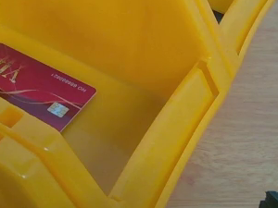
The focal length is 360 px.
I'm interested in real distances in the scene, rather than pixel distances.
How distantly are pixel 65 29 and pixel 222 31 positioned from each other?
98 mm

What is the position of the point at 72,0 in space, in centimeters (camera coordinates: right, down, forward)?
(-4.0, -6.3, 21.4)

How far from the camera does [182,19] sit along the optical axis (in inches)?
7.47

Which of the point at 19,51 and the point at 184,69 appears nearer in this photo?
the point at 184,69

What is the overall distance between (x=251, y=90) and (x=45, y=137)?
176 mm

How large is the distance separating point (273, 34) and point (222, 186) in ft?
0.499

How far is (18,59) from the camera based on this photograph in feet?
0.775

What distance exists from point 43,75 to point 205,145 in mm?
109

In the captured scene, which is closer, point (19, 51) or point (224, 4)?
point (19, 51)

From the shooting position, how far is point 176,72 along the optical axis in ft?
0.700

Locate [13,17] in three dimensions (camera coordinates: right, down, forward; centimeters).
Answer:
(-8.9, -6.2, 24.6)

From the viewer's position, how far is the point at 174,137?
0.174 metres

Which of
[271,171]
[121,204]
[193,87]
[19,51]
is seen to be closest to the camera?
[121,204]

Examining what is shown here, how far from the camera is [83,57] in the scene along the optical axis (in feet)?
0.791

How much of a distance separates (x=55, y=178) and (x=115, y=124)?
10.2cm

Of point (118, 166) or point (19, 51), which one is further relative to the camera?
point (19, 51)

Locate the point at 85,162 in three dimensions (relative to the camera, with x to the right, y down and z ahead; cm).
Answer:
(-2.9, 3.2, 19.8)

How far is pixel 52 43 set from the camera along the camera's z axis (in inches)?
9.70

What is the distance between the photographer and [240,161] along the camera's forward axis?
21.6 centimetres

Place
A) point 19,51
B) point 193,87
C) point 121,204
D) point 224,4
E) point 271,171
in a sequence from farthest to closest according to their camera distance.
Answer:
point 224,4 → point 19,51 → point 271,171 → point 193,87 → point 121,204

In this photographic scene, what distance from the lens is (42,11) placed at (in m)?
0.231

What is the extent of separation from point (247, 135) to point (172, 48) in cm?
7.2

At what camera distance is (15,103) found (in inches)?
8.34
